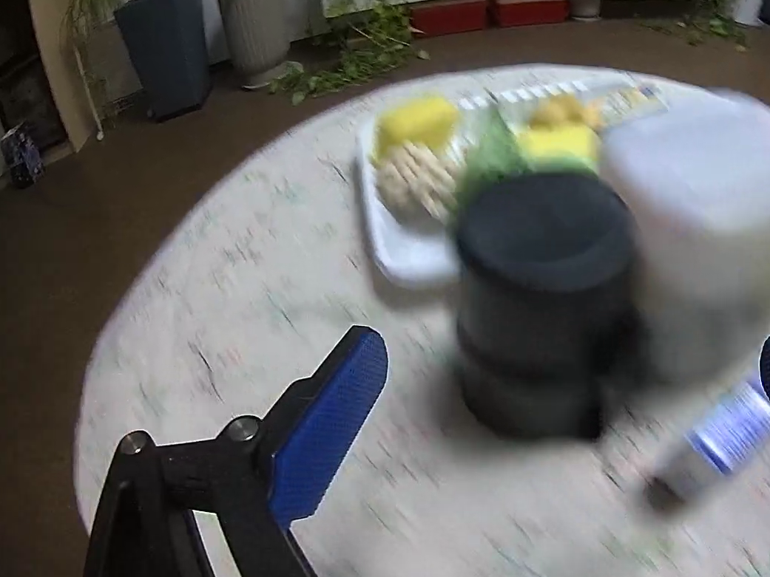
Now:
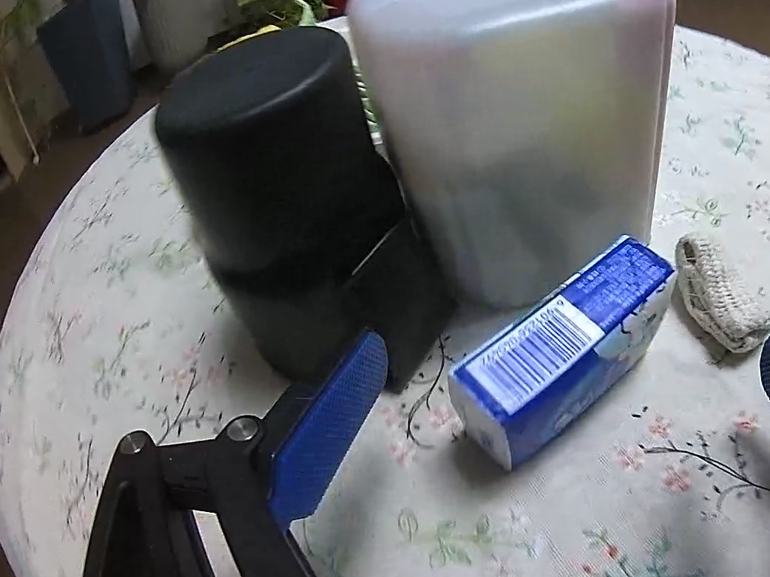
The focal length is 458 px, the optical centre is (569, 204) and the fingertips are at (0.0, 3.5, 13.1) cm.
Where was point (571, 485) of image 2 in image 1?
[725, 512]
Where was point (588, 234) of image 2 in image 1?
[749, 336]
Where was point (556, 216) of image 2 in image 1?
[737, 327]
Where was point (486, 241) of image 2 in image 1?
[686, 343]
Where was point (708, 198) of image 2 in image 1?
out of view
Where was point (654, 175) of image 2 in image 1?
out of view
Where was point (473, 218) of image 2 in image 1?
[682, 328]
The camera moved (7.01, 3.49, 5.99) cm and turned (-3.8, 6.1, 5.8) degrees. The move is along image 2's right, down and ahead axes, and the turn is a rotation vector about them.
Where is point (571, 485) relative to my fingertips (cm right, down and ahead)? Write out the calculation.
In image 1: (725, 512)
Lens distortion: too large to triangulate
Estimated depth ≈ 13.6 cm
Right of the camera ≈ 0.0 cm
Down from the camera ≈ 9.7 cm
Offset = (right, down, depth) − fingertips = (0.0, 9.7, 13.6) − (0.0, 3.5, 13.1) = (0.0, 6.2, 0.5) cm
Would closing now pinch that exact spot? no
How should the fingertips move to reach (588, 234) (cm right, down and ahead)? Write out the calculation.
In image 1: (749, 336)
Lens distortion: too large to triangulate
Estimated depth ≈ 17.1 cm
Right of the camera = (x − centre x) × depth ÷ focal length = (588 − 569) × 17.1 ÷ 458 = 0.7 cm
Down from the camera = (y − centre y) × depth ÷ focal length = (234 − 204) × 17.1 ÷ 458 = 1.1 cm
Offset = (right, down, depth) − fingertips = (0.7, 1.1, 17.1) − (0.0, 3.5, 13.1) = (0.7, -2.4, 4.0) cm
Would closing now pinch that exact spot? no
